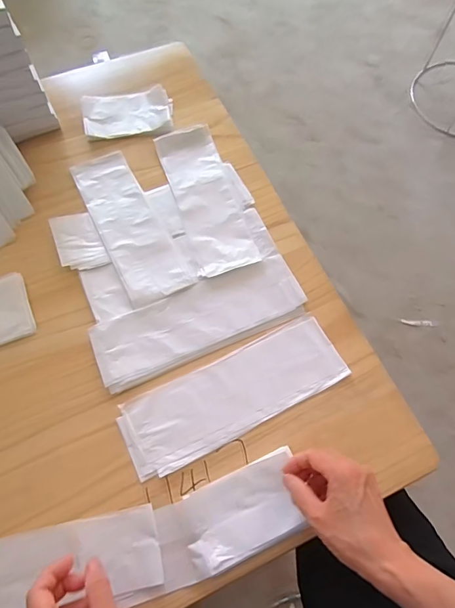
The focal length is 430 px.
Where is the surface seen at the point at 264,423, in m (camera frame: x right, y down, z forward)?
(0.042, 0.134, 0.485)

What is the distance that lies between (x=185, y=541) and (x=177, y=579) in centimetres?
3.3

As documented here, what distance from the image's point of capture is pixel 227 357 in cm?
51.2

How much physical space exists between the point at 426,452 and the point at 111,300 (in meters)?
0.400

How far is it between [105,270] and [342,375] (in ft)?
1.055

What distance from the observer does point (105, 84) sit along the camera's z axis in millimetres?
688

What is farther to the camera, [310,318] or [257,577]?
[257,577]

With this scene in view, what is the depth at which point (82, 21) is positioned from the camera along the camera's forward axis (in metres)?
1.389

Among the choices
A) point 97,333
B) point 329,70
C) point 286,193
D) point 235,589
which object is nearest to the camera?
point 97,333

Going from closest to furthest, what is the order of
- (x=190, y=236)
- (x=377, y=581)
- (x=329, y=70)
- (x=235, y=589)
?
(x=377, y=581), (x=190, y=236), (x=235, y=589), (x=329, y=70)

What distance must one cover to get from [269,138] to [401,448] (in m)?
0.957

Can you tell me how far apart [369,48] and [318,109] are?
317mm

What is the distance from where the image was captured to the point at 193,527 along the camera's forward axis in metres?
0.435

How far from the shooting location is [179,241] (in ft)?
1.858

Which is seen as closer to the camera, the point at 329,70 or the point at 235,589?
the point at 235,589

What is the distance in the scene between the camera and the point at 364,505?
36.2cm

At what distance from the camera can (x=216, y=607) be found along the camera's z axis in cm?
80.2

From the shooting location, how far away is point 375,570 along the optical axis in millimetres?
336

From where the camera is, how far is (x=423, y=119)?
124.7cm

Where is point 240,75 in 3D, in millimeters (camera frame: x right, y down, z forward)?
(40, -710, 1335)

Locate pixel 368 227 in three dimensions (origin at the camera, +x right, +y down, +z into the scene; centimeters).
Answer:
(36.2, -19.7, 110.8)

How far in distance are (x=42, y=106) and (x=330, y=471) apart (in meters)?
0.585

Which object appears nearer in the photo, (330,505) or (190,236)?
(330,505)
